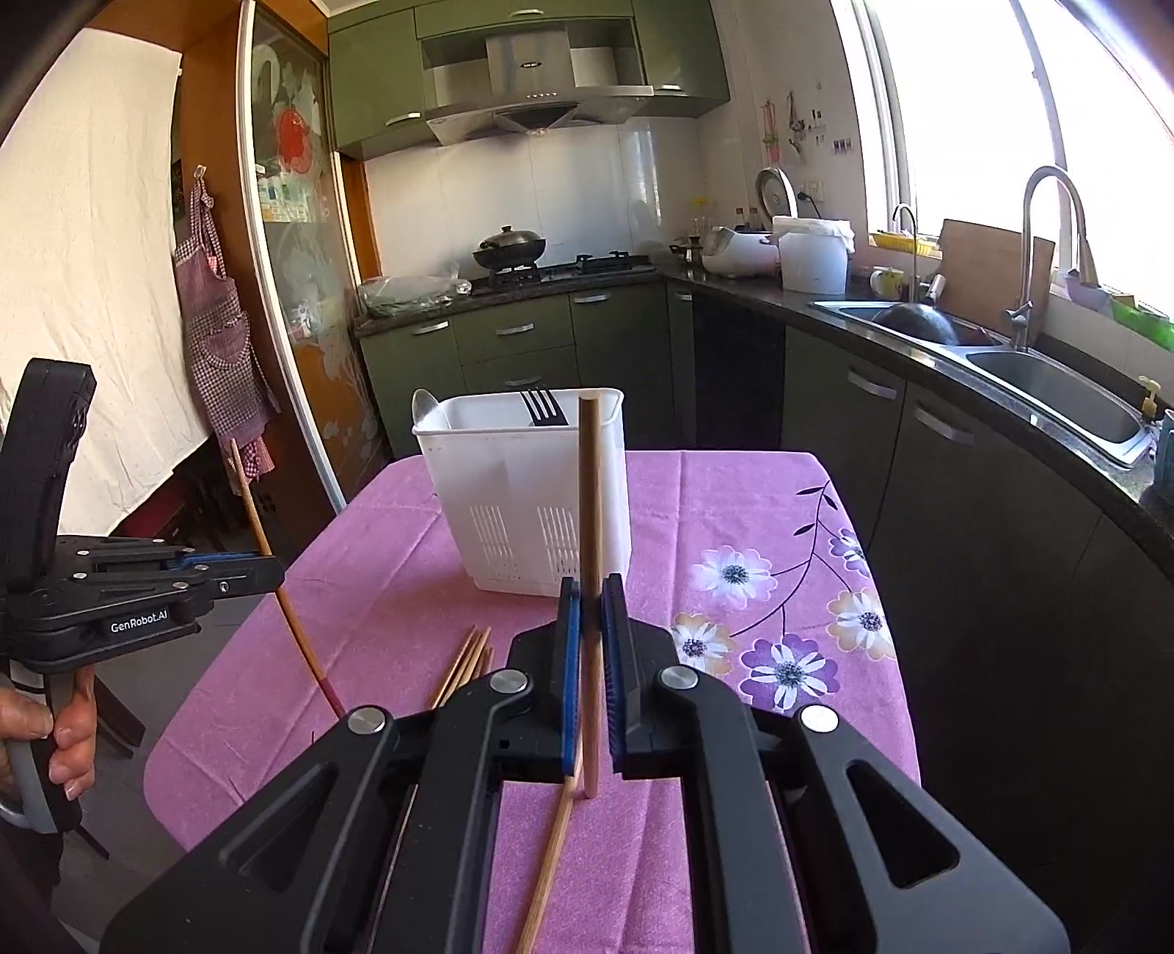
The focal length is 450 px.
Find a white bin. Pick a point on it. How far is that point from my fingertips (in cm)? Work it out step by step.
Where the fingertips would meet: at (586, 609), depth ~ 12.9 cm
White bin: at (503, 475), depth ~ 30.0 cm
Ahead = object depth - fingertip depth = 30.0 - 12.9 = 17.1 cm
Right of the fingertips ~ -5.4 cm
Down from the fingertips ~ -4.3 cm
Straight-line distance = sqrt(ahead**2 + right**2 + down**2) = sqrt(17.1**2 + (-5.4)**2 + (-4.3)**2) = 18.4 cm
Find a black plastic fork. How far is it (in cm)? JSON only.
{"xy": [544, 409], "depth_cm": 33.2}
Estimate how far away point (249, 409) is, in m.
1.091
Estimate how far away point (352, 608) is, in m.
0.374
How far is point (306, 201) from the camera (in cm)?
117.7
